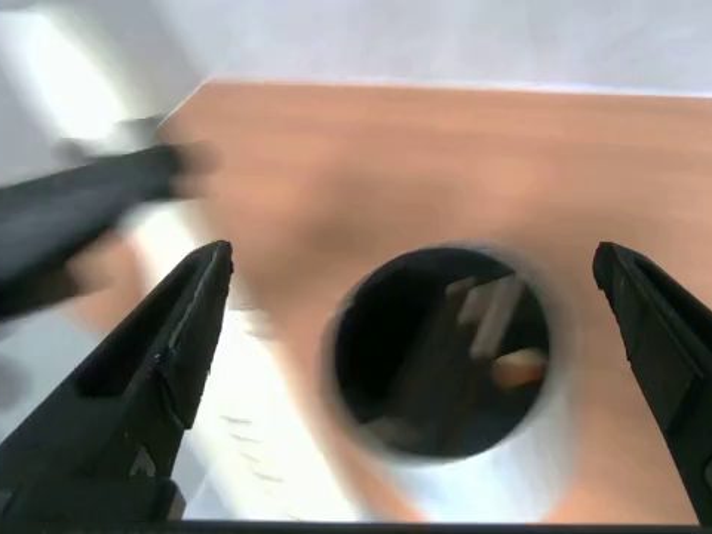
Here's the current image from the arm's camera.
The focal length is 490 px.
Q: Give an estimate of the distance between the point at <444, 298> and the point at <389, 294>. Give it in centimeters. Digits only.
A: 3.9
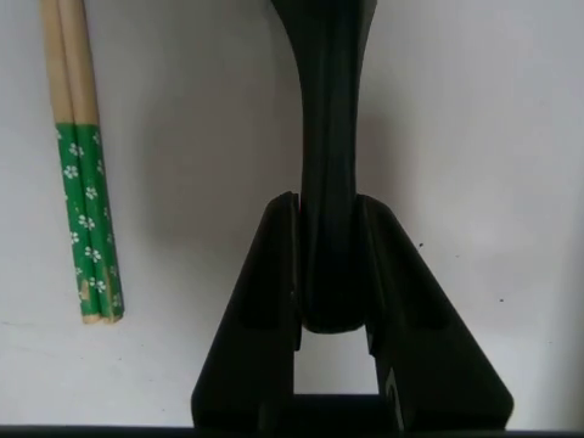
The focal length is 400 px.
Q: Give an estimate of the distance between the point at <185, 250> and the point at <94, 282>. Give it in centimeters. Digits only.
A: 3.6
